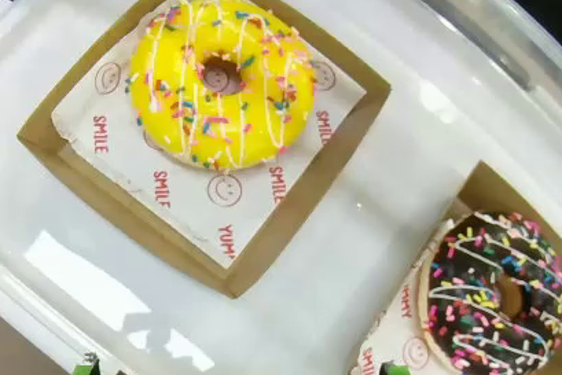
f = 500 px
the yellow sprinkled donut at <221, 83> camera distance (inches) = 9
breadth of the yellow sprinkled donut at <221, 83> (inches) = 4
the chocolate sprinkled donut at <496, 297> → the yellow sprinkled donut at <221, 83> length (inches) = 7
